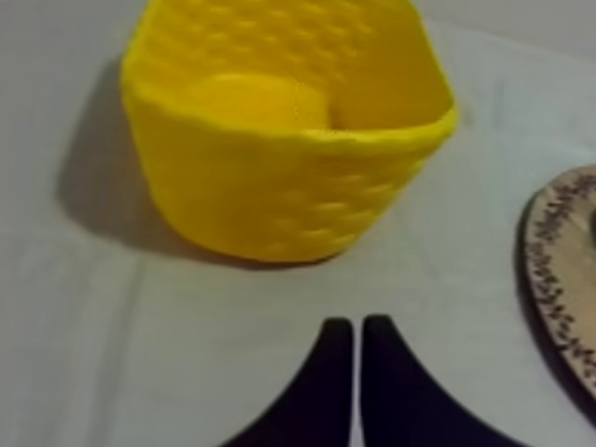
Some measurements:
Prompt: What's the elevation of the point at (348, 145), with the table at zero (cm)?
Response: 10.9

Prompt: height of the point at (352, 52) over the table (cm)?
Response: 4.5

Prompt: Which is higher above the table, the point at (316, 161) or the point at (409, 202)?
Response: point at (316, 161)

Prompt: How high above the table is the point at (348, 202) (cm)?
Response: 6.2

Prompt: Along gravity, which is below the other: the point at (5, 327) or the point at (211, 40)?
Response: point at (5, 327)

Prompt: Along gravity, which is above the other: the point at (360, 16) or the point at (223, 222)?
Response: point at (360, 16)

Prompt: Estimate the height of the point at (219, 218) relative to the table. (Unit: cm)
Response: 4.0

